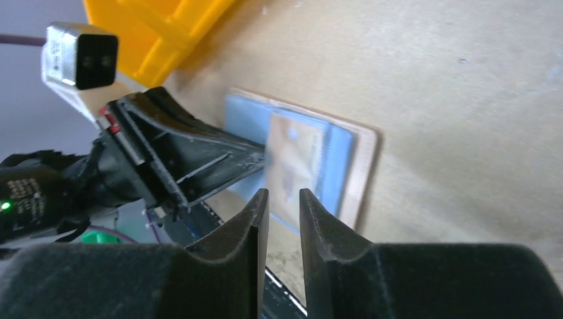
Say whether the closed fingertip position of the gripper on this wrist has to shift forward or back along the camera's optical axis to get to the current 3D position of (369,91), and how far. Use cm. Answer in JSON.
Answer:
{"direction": "forward", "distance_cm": 2.3}

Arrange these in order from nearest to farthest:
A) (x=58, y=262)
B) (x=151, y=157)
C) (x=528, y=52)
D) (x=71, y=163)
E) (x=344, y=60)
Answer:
(x=58, y=262) < (x=528, y=52) < (x=344, y=60) < (x=151, y=157) < (x=71, y=163)

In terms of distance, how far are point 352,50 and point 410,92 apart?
0.046m

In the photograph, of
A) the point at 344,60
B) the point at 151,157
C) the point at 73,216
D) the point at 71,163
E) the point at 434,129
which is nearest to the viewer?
the point at 434,129

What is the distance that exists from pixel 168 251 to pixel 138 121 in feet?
0.691

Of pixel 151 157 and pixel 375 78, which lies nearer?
pixel 375 78

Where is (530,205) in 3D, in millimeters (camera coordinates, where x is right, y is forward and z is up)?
(108, 126, -18)

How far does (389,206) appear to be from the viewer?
17.8 cm

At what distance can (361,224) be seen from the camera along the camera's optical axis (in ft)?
0.645

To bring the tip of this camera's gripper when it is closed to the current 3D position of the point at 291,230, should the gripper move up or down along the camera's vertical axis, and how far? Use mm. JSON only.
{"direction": "down", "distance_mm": 42}

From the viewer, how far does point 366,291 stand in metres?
0.044

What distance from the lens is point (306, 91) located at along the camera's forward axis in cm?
20.9

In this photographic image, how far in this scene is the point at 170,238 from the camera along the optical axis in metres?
0.508

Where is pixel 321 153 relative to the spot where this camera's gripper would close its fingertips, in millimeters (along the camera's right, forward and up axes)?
(26, 58, 23)

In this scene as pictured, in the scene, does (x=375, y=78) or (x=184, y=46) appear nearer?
(x=375, y=78)

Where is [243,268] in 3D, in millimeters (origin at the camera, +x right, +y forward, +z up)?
(-11, 74, -27)

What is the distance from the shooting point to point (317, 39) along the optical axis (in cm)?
19.3

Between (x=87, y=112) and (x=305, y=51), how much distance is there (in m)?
0.168

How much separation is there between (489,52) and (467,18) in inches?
0.73

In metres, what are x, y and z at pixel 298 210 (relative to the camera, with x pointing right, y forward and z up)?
(0.009, 0.238, -0.038)

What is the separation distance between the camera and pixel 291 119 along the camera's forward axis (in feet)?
0.735

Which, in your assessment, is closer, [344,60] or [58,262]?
[58,262]

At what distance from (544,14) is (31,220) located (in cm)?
32.2

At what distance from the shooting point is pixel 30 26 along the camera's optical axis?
1.691ft

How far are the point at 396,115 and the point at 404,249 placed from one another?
143mm

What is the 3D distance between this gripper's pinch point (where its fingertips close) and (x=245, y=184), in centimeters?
14.4

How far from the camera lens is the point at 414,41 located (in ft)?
0.487
